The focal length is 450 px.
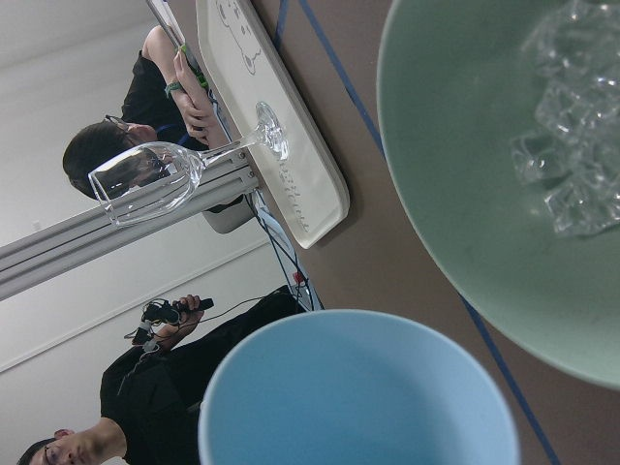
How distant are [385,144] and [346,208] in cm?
20.8

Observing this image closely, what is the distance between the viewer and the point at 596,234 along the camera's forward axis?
0.550 ft

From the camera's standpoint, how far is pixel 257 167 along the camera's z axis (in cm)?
65.0

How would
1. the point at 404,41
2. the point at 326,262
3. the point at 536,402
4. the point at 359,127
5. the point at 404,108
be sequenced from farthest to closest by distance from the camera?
the point at 326,262, the point at 359,127, the point at 536,402, the point at 404,108, the point at 404,41

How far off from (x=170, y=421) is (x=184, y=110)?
0.820m

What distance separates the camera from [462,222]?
0.623ft

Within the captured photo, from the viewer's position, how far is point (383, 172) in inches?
12.77

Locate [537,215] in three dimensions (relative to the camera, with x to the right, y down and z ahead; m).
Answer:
(0.092, -0.008, 0.183)

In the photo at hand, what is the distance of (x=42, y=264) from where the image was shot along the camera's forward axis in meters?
0.604

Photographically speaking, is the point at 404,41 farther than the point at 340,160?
No

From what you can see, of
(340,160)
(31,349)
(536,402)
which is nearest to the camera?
(536,402)

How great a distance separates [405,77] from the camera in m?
0.169

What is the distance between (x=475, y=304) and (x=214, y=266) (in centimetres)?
243.4

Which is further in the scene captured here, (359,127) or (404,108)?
(359,127)

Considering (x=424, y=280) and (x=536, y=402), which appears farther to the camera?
(x=424, y=280)

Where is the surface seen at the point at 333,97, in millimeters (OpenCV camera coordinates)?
(18, -105, 342)

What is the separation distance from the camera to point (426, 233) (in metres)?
0.193

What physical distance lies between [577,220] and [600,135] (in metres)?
0.036

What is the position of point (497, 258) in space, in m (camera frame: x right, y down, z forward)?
(0.076, 0.009, 0.183)

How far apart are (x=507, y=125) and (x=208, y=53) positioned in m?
0.509

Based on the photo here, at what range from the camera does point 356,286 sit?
1.631 ft

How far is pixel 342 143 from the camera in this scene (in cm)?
36.5

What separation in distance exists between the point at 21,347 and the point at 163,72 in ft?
5.686
